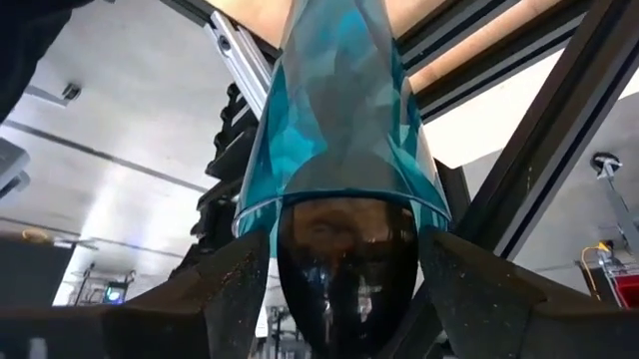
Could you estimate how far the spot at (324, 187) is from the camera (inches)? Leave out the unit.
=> 3.9
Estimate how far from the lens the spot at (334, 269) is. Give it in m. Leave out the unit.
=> 0.092
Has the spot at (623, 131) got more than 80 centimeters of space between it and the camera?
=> yes
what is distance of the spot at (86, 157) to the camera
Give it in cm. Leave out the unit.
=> 197.8
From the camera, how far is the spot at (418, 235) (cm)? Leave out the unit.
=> 10.7
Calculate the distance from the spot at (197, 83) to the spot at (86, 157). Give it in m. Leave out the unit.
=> 1.071
